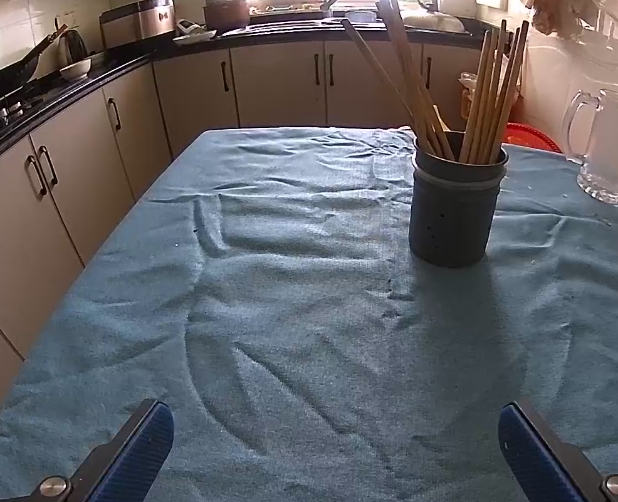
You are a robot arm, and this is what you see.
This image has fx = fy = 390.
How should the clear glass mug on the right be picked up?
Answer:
Gently, by its handle
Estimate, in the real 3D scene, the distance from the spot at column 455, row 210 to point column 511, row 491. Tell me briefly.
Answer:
Roughly 21.6 centimeters.
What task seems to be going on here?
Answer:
No clear task is under way yet, but the open gripper may be about to handle something on the table.
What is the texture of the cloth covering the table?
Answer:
The cloth is wrinkled, with creases and folds across its surface.
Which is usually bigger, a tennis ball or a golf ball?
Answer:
A tennis ball is bigger than a golf ball.
